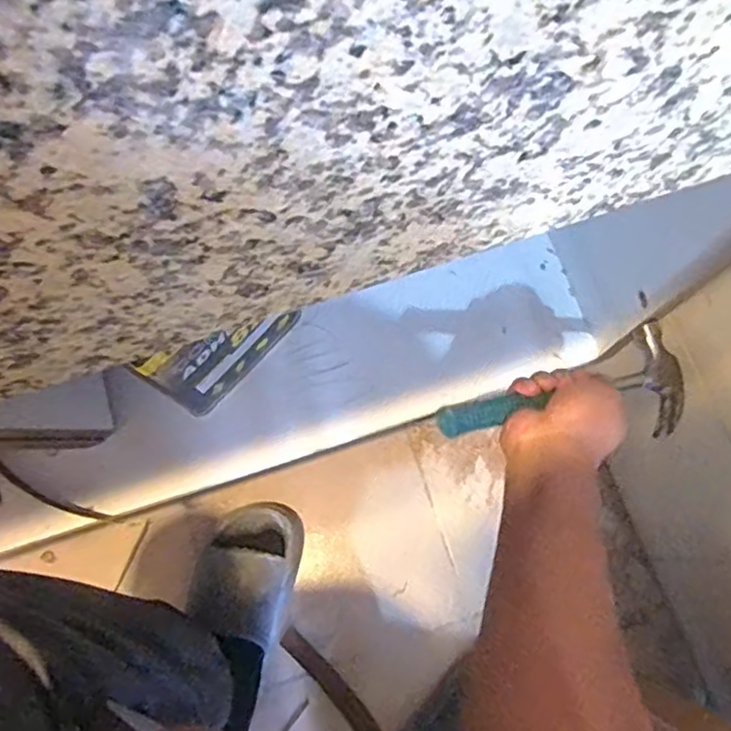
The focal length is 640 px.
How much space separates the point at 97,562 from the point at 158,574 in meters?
0.082

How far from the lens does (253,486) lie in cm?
83.9

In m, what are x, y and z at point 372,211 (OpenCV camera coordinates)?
(0.002, -0.037, 0.155)

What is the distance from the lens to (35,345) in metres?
0.165

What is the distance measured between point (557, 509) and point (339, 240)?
306 mm

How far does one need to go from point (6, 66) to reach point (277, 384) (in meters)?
0.623

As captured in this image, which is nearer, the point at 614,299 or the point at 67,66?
the point at 67,66

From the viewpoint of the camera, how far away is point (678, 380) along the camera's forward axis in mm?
579

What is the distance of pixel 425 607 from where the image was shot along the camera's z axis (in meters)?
0.789

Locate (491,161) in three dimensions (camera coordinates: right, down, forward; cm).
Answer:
(3.0, -4.8, 15.1)

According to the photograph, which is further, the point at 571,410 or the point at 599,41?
the point at 571,410

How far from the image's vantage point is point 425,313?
71.9 cm

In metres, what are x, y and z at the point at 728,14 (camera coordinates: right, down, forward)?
(0.071, -0.069, 0.125)

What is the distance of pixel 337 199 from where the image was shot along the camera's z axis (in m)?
0.144

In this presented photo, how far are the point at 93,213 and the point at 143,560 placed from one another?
0.791 m

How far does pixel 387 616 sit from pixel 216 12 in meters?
0.787

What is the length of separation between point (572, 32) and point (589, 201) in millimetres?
83

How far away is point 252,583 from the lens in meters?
0.747

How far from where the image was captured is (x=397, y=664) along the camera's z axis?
30.22 inches

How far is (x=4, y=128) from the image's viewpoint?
0.093 m

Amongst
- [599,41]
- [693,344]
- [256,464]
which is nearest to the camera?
[599,41]

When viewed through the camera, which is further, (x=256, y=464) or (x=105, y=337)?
(x=256, y=464)

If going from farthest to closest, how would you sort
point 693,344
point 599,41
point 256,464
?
1. point 256,464
2. point 693,344
3. point 599,41
